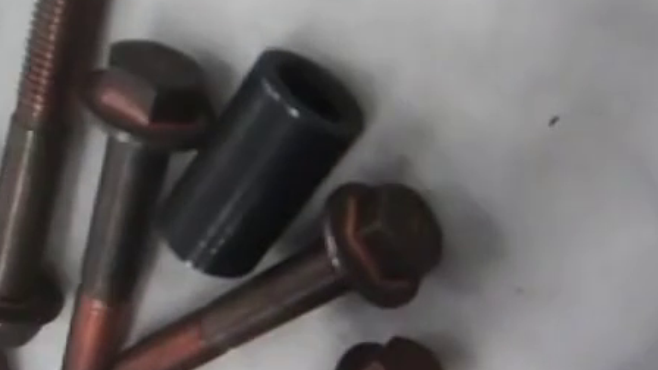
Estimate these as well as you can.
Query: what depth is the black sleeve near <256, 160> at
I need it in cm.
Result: 10.4 cm
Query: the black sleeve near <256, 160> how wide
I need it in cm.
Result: 1.7 cm
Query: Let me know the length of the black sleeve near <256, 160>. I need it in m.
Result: 0.037 m
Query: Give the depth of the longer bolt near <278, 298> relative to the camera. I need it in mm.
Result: 119 mm
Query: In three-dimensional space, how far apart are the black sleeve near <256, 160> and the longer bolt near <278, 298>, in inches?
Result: 1.0 in
